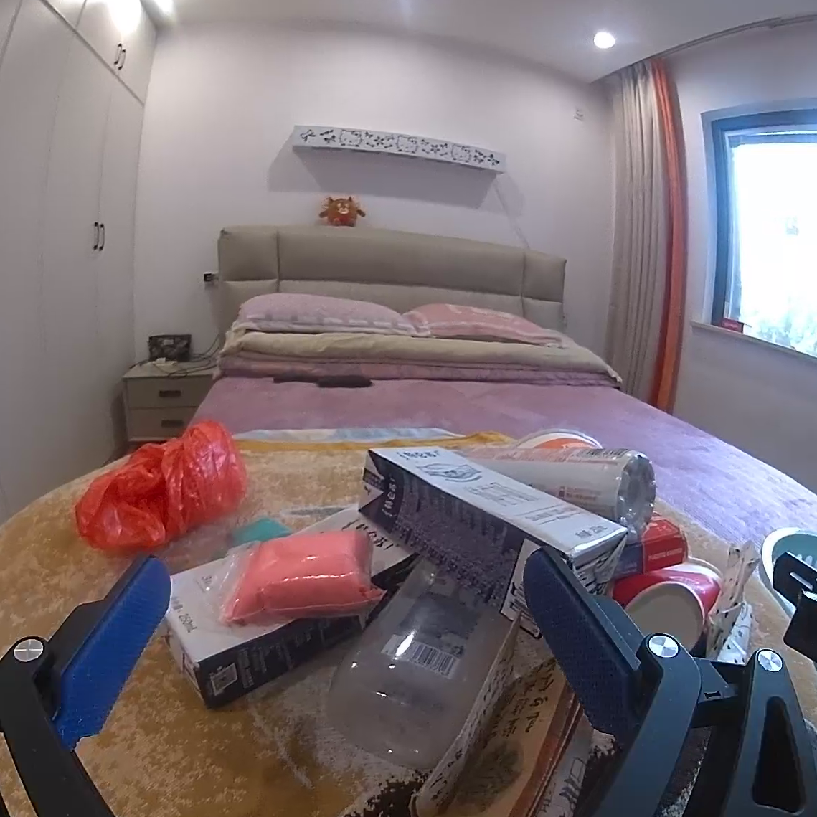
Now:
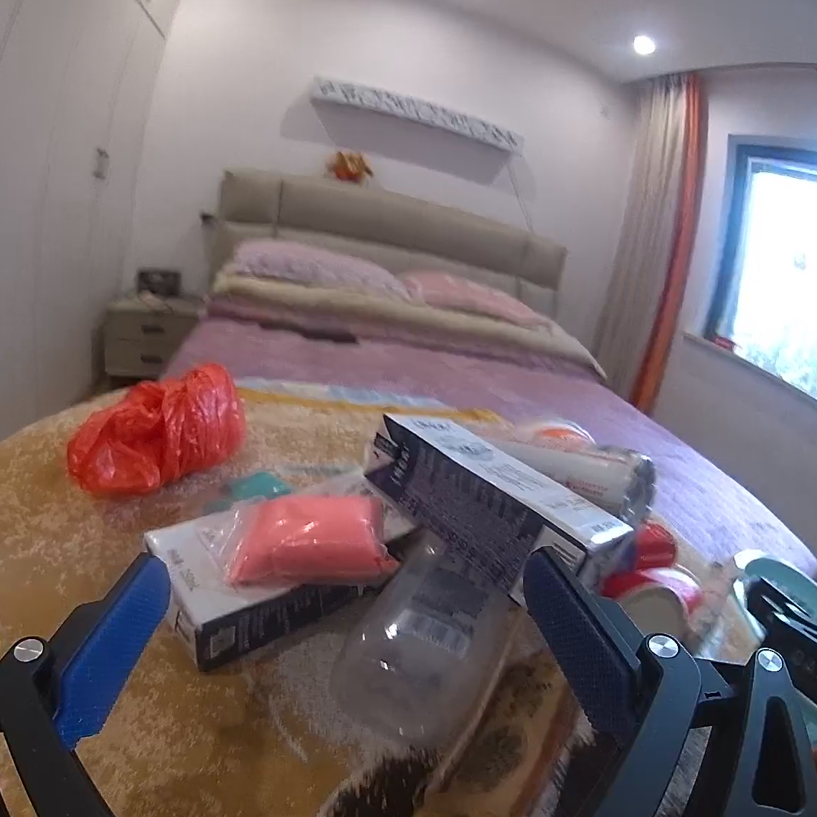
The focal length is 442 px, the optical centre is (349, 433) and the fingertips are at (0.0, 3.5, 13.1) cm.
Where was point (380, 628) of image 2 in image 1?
[371, 656]
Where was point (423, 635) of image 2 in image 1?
[411, 659]
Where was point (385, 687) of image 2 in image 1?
[379, 712]
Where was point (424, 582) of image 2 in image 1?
[413, 607]
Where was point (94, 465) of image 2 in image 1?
[101, 525]
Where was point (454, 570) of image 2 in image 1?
[444, 593]
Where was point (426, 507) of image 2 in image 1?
[416, 534]
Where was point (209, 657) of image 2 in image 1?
[213, 694]
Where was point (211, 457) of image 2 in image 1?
[214, 509]
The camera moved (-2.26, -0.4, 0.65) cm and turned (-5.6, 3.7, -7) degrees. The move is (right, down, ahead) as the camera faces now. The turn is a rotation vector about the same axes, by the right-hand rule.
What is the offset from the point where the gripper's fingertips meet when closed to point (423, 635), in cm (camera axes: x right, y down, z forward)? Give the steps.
Same point in image 1: (411, 659)
Lens distortion: large, but it has little effect on this depth
With the camera's turn undone = (411, 659) rotated by (5.6, -3.7, 7) degrees = (356, 610)
Parallax in x = 356 - 423 = -67 px
Pixels from centre = 356 - 349 = 7 px
Depth = (focal length · move right - pixels from centre · move ahead) / parallax = (442 · (-2.26) - 7 · 0.65) / (-67) = (-998.92 - 4.55) / (-67) = -1003.47 / (-67) = 15.0 cm
Right of the camera ≈ 2.7 cm
Down from the camera ≈ 7.4 cm
From the fingertips = (right, down, depth) - fingertips = (2.7, 7.4, 15.0) - (0.0, 3.5, 13.1) = (2.7, 3.9, 1.9) cm
Would the fingertips close on that exact spot? no
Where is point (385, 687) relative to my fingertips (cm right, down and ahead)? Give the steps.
Same point in image 1: (379, 712)
Lens distortion: too large to triangulate
Estimated depth ≈ 14.0 cm
Right of the camera ≈ 1.3 cm
Down from the camera ≈ 9.2 cm
From the fingertips = (right, down, depth) - fingertips = (1.3, 9.2, 14.0) - (0.0, 3.5, 13.1) = (1.3, 5.7, 0.9) cm
Would the fingertips close on that exact spot? no
